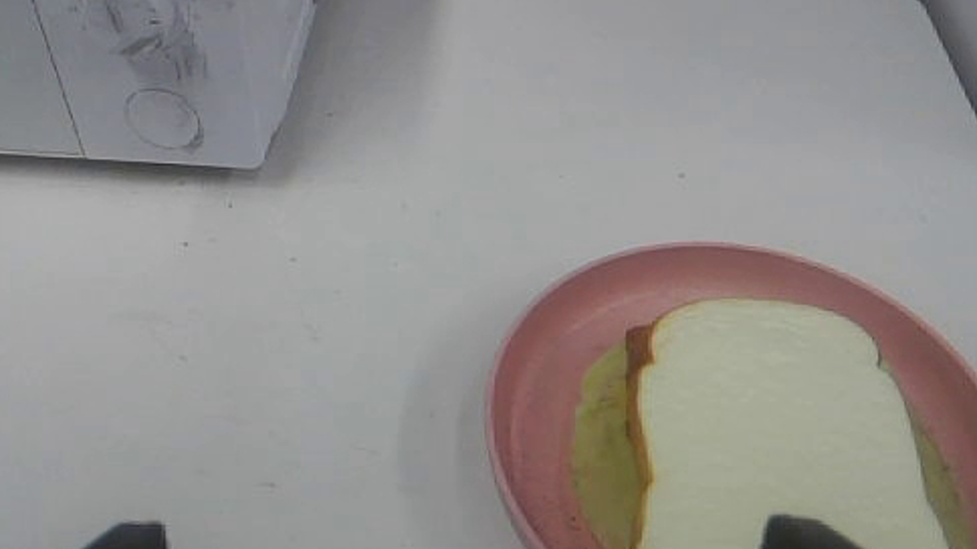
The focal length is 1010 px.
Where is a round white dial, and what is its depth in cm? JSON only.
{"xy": [132, 7], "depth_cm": 43.9}
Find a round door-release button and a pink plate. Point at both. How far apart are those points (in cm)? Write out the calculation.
Round door-release button: at (164, 118), depth ≈ 50.4 cm
Pink plate: at (580, 317), depth ≈ 46.1 cm
Gap across the image ≈ 22.5 cm
Depth gap = 50.4 - 46.1 = 4.3 cm
Straight-line distance = sqrt(gap across the image^2 + depth gap^2) = sqrt(22.5^2 + 4.3^2) = 22.9 cm
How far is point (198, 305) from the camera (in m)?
0.484
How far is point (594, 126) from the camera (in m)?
0.583
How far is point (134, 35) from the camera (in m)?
0.449
